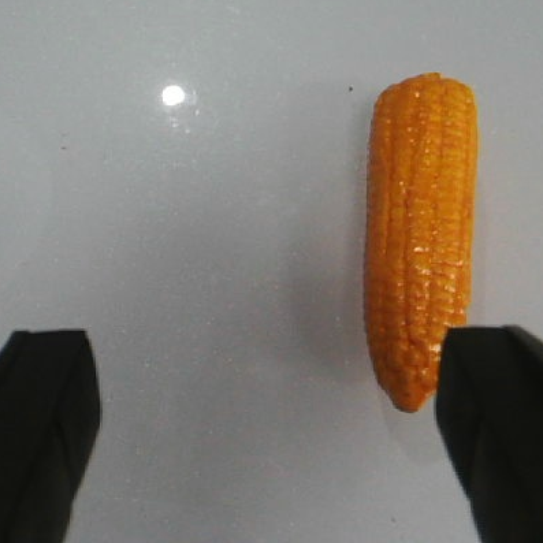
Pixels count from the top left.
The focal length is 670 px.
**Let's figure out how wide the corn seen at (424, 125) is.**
1.5 in

